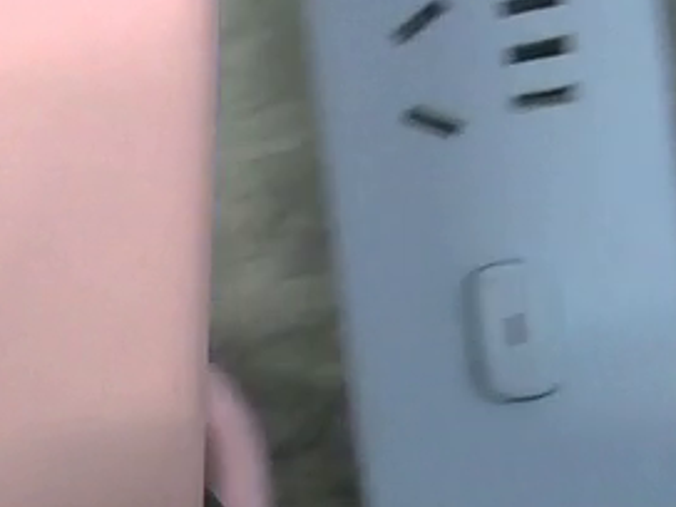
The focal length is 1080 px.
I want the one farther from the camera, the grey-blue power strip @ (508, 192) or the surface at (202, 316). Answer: the grey-blue power strip @ (508, 192)
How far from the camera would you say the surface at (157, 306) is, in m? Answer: 0.09 meters
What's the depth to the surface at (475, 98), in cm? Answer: 15 centimeters
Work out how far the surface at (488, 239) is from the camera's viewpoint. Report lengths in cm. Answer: 15 centimeters
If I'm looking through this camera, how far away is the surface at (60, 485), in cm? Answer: 9 centimeters
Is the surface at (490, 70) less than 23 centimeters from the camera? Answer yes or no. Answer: yes
